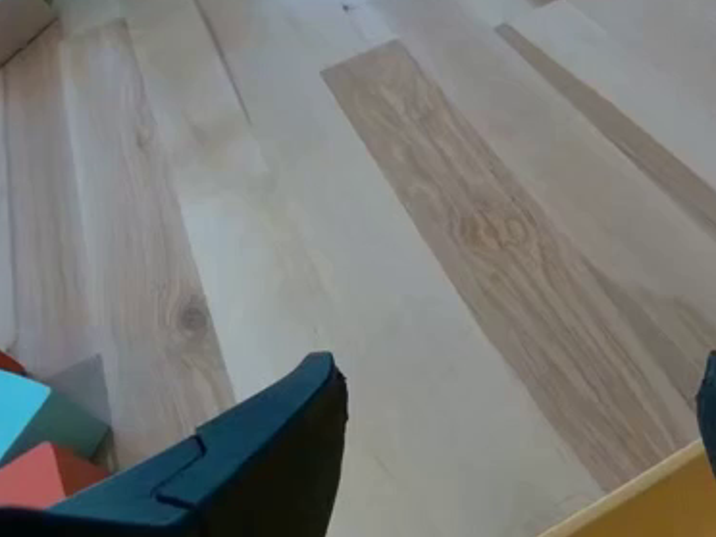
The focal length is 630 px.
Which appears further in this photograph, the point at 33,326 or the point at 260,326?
the point at 33,326

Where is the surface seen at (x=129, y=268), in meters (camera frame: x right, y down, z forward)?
(-0.096, 0.000, 0.288)

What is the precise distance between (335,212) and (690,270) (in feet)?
0.48

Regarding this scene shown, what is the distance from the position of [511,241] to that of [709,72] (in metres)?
0.13

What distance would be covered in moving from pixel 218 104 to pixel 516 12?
16.7 centimetres

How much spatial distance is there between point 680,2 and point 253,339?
0.874ft

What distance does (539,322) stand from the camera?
0.21 m

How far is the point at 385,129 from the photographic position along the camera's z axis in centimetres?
29.8

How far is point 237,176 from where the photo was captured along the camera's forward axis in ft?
1.00

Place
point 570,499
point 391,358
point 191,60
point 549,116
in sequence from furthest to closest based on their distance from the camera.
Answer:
point 191,60 > point 549,116 > point 391,358 > point 570,499

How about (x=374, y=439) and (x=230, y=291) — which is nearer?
(x=374, y=439)

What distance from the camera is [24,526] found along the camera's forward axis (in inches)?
1.65

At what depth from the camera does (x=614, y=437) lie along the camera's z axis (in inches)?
7.15

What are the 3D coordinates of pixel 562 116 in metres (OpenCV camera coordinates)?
(0.093, -0.069, 0.271)

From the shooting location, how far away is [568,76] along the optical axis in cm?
28.6

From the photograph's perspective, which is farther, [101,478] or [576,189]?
[576,189]

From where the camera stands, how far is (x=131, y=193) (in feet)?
1.05

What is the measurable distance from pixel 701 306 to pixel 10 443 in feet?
0.74

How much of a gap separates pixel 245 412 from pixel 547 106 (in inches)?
9.37

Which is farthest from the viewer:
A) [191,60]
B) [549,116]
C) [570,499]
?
[191,60]

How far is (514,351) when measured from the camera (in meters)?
0.21

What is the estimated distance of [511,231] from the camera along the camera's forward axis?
240mm

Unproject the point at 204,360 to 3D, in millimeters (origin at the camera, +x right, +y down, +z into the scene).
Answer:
(-56, 35, 245)
